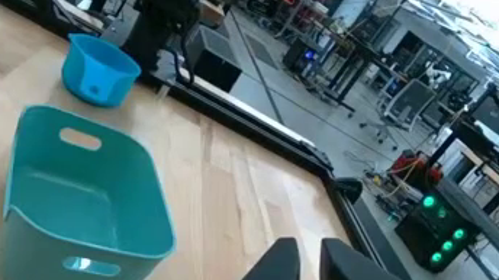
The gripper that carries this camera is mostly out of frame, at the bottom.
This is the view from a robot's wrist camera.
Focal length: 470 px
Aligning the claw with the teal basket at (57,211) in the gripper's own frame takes 0.167m to the left and 0.090m down.
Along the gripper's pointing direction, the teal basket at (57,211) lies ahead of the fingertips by 0.235m.
